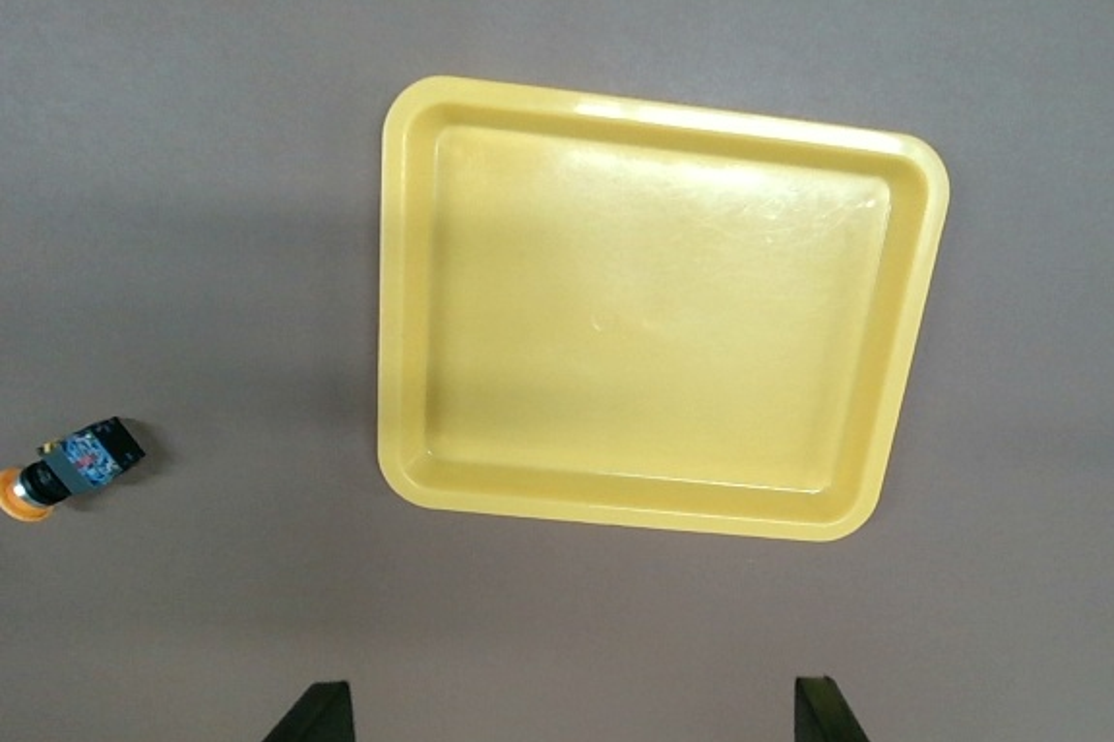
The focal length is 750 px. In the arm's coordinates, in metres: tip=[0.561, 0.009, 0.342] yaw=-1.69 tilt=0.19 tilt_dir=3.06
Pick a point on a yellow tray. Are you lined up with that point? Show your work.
Yellow tray: at (651, 305)
Spot straight below the gripper: (597, 351)
Offset right in the image ≈ 0.036 m
Offset up in the image ≈ 0.030 m
Image right, in the arm's axes = (cos(yaw), sin(yaw)) = (cos(-1.69), sin(-1.69)) = (-0.119, -0.993)
Image up, in the arm's axes = (-sin(yaw), cos(yaw)) = (0.993, -0.119)
Move = offset right × image right + offset up × image up = 0.036 × (-0.119, -0.993) + 0.030 × (0.993, -0.119) = (0.026, -0.039) m
New position = tip + move = (0.561, 0.009) + (0.026, -0.039) = (0.587, -0.030) m
Distance to move = √(0.026² + (-0.039)²) = 0.047 m
Lined up (within 0.02 m)? 0.047 ≥ 0.02, so no
